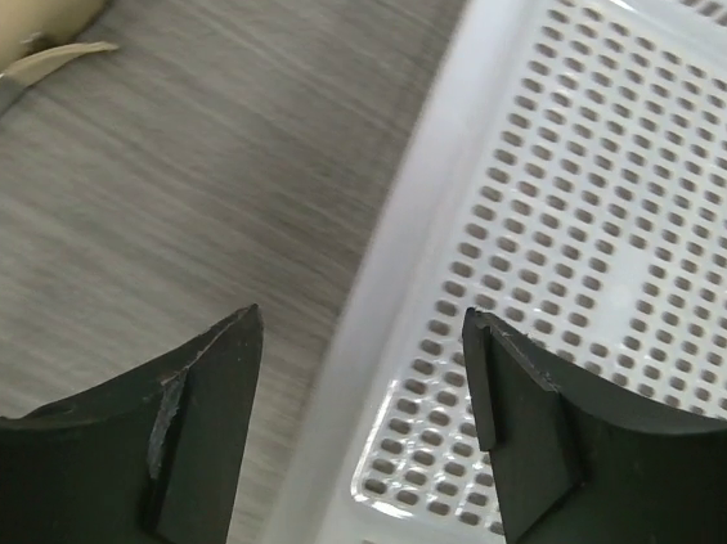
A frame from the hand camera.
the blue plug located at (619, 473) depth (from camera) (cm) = not in view
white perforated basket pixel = (579, 212)
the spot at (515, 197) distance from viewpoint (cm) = 23.1
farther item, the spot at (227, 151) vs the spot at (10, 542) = spot at (227, 151)
